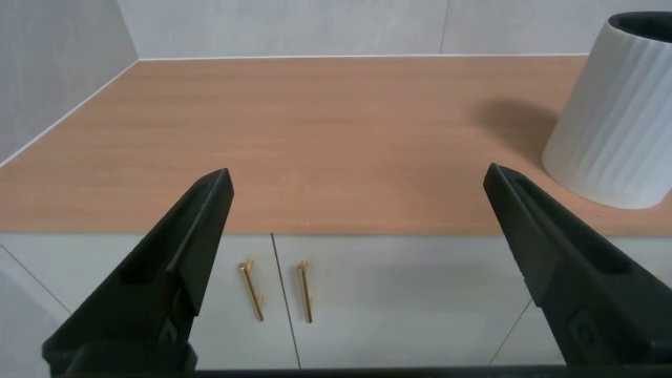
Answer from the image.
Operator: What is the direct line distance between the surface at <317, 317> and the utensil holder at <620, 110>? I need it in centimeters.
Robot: ~53.6 centimeters
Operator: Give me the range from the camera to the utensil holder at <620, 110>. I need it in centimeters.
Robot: ~38.4 centimeters
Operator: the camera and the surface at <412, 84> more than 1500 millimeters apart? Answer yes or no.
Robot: No
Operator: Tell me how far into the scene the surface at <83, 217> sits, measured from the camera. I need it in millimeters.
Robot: ~434 millimeters
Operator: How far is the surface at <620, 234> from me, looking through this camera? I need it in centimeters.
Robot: ~43.2 centimeters
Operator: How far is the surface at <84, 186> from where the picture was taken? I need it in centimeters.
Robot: ~48.2 centimeters
